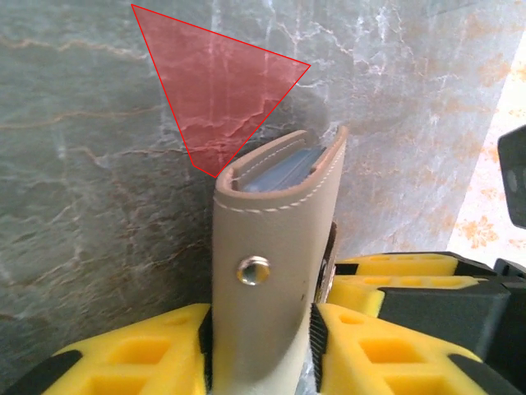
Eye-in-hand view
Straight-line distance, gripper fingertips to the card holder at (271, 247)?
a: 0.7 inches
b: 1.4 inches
b
